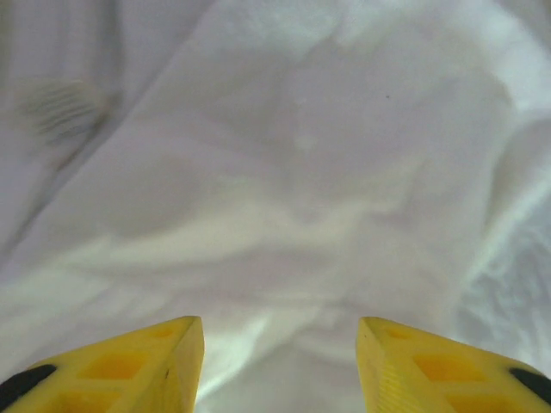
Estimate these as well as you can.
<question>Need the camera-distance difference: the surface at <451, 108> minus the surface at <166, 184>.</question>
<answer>0.8 in</answer>
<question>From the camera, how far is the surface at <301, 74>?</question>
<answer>5.6 in</answer>
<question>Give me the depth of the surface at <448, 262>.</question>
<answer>6.7 in</answer>
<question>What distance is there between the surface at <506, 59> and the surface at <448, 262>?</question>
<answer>4.0 in</answer>
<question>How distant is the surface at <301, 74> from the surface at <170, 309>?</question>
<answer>4.5 in</answer>
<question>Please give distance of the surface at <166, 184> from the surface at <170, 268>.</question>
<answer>1.4 in</answer>
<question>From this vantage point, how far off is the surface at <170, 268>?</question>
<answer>5.6 in</answer>
